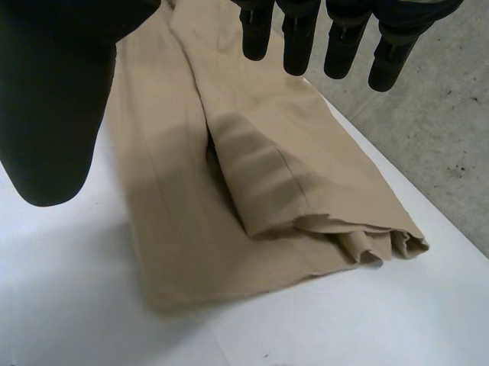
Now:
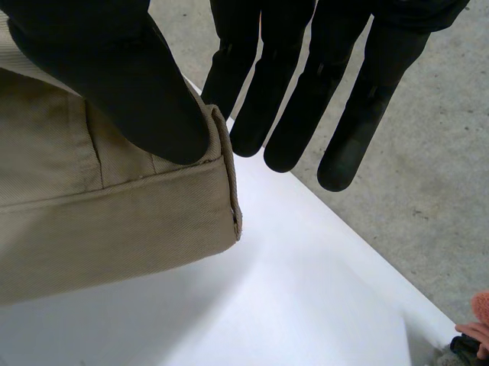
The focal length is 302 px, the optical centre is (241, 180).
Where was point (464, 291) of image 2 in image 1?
out of view
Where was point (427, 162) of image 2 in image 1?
out of view
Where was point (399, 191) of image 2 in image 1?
out of view
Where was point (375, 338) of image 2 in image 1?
out of view
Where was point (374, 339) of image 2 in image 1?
out of view
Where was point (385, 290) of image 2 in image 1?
out of view
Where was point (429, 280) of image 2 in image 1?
out of view
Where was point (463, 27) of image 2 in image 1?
out of view
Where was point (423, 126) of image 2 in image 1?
out of view
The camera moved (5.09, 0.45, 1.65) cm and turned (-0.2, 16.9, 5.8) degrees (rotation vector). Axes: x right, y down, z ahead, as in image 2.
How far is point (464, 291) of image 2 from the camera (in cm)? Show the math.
Same point in image 1: out of view, so can't triangulate
Estimated depth: about 54.1 cm
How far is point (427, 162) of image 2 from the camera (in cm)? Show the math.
Same point in image 1: out of view, so can't triangulate
Estimated depth: about 53.0 cm
